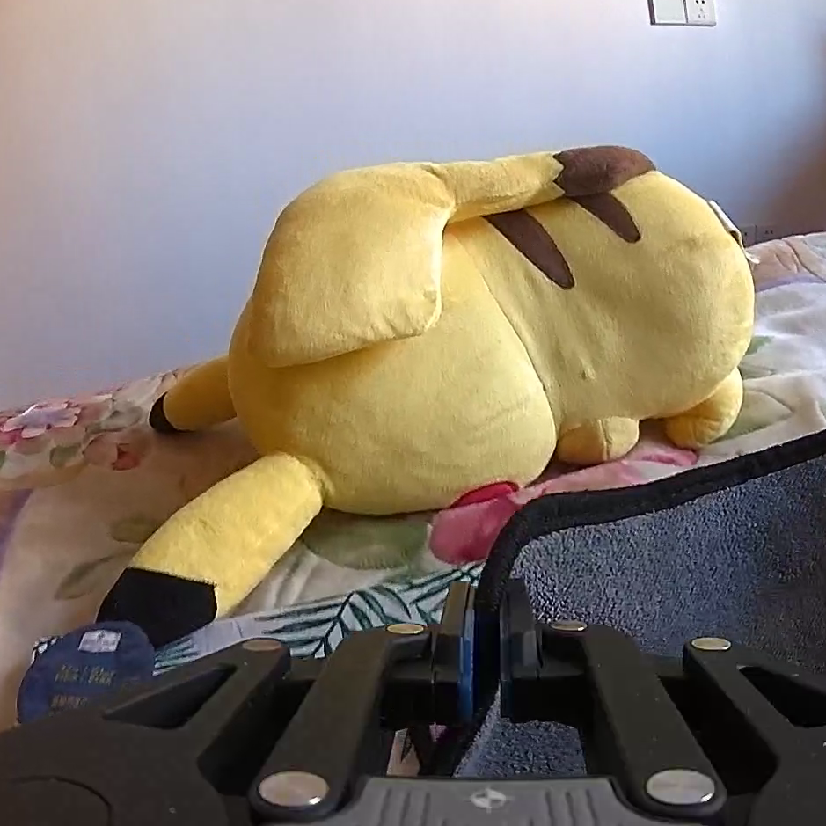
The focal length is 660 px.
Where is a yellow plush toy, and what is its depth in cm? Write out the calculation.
Location: (439, 329)
Endpoints: (328, 177), (448, 504)
Size in the image = √((448 − 328)² + (504 − 177)²) = 348 px
True size ≈ 22.0 cm
Depth = focal length × true size / size in the image = 660 × 22.0 / 348 = 41.7 cm
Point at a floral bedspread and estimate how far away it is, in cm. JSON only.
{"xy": [33, 508], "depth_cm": 44.4}
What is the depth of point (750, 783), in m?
0.066
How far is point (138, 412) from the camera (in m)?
0.598
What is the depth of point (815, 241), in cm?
75.7
